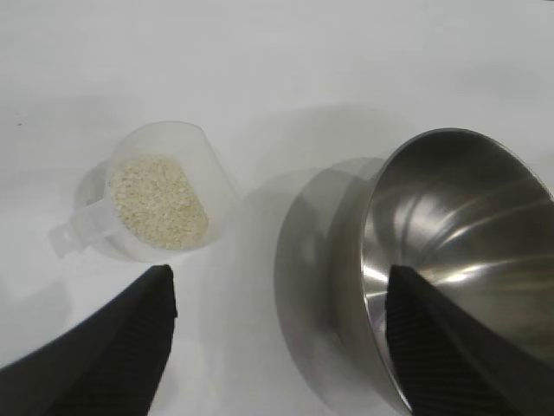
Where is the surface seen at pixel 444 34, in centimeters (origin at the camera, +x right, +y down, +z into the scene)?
(18.0, -18.0, 50.1)

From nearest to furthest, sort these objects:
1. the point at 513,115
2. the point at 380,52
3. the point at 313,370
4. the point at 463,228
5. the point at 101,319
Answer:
the point at 101,319 → the point at 313,370 → the point at 463,228 → the point at 380,52 → the point at 513,115

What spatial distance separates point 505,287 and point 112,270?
0.290 m

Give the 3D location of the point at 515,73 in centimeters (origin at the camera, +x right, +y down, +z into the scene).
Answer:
(28.0, -14.8, 54.4)

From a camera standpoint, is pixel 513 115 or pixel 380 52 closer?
pixel 380 52

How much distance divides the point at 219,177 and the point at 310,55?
0.585ft

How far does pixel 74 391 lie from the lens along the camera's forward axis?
0.066 metres

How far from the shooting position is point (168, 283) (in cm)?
11.4

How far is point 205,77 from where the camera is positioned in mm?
344

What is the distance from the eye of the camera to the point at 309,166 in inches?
14.48

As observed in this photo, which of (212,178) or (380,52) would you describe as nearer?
(212,178)

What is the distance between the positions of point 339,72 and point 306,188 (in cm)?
12.4

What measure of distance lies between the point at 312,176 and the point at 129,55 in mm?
165

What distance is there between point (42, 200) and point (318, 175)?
0.659 ft

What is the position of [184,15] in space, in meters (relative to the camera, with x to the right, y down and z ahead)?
(-0.077, -0.141, 0.350)

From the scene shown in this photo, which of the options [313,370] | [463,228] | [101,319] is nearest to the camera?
[101,319]

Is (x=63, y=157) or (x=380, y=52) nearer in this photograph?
(x=63, y=157)

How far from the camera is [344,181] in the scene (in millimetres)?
380

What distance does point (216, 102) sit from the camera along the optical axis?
0.343 m

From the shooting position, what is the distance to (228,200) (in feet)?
0.933

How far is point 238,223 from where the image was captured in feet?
1.064

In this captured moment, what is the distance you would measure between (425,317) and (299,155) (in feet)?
0.907

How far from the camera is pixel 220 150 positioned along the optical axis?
0.333 metres
